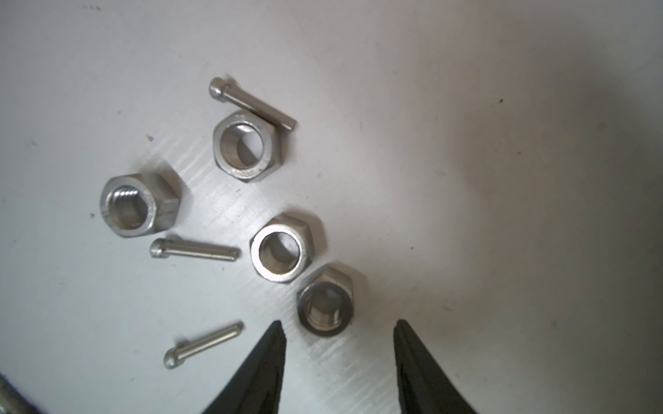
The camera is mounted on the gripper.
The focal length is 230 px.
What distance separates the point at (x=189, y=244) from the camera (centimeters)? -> 10.6
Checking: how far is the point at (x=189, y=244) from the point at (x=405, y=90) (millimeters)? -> 116
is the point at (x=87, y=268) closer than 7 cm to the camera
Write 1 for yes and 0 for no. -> 0
